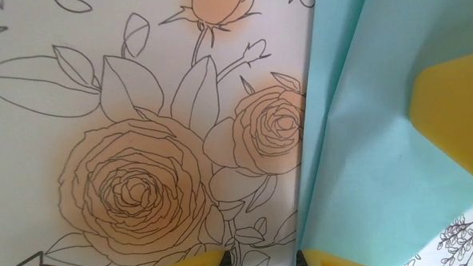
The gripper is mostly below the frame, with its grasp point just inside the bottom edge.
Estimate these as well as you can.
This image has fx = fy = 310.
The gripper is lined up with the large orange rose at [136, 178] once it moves 3.4 cm left and 2.8 cm up.
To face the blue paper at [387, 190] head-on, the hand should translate 4.0 cm right and 1.6 cm up.
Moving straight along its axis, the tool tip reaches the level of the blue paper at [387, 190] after 1.5 cm.
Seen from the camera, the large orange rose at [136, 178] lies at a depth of 8.3 cm.
